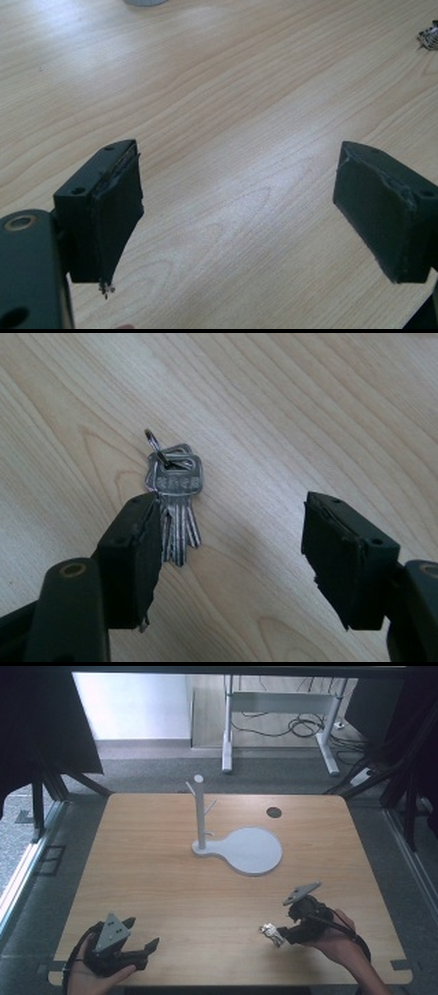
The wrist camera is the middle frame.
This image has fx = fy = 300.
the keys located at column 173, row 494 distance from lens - 14 cm
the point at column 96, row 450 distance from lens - 15 cm
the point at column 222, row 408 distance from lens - 16 cm
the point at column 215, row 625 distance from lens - 14 cm
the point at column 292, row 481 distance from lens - 15 cm
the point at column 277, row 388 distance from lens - 16 cm
